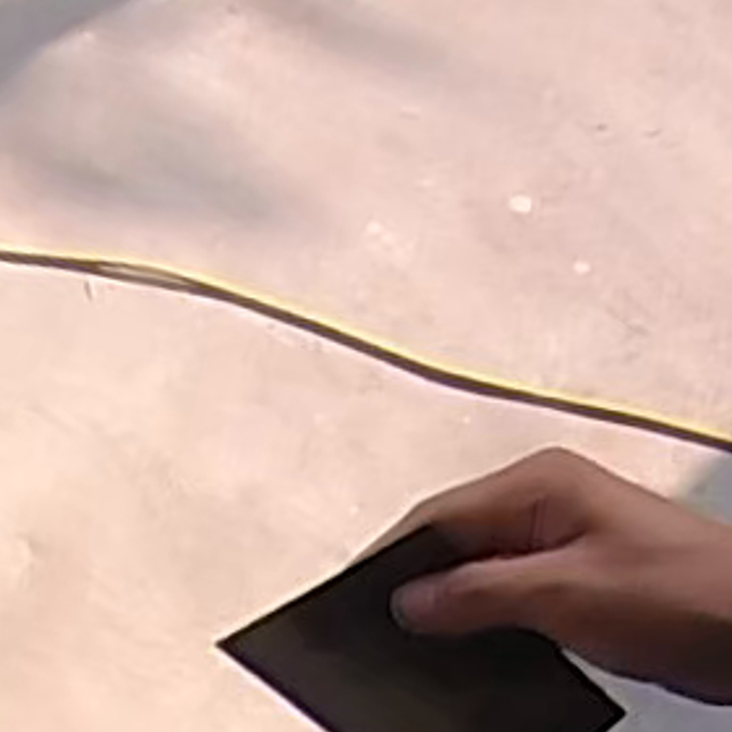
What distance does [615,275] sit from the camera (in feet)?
4.045

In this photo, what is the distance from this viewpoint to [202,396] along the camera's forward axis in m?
1.133

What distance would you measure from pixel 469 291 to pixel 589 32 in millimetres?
360

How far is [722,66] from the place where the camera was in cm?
141.1

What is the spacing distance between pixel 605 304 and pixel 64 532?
0.458 metres

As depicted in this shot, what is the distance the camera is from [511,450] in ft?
3.653

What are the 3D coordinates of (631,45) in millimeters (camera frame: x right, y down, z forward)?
(245, -295, 1431)

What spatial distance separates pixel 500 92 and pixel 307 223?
0.237 meters

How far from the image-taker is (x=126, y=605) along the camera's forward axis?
3.331 feet

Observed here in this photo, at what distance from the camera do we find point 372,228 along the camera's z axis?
1.241 metres

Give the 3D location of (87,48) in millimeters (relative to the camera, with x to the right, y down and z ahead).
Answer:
(-238, -272, 1349)

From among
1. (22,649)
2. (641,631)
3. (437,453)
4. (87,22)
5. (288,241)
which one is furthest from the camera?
(87,22)

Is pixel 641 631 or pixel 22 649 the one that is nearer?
pixel 641 631

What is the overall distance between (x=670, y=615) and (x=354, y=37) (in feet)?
3.374

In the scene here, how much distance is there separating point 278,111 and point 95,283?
0.239m

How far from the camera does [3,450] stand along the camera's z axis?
108.7cm

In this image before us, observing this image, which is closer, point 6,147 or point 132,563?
point 132,563

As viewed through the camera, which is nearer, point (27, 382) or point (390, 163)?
point (27, 382)

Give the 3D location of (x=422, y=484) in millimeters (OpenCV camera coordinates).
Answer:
(40, 85, 1093)

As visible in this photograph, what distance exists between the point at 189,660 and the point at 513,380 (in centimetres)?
33.4

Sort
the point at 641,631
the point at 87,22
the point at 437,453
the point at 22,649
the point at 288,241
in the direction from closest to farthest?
the point at 641,631
the point at 22,649
the point at 437,453
the point at 288,241
the point at 87,22

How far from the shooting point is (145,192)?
1.245m

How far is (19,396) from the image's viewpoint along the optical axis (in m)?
1.118
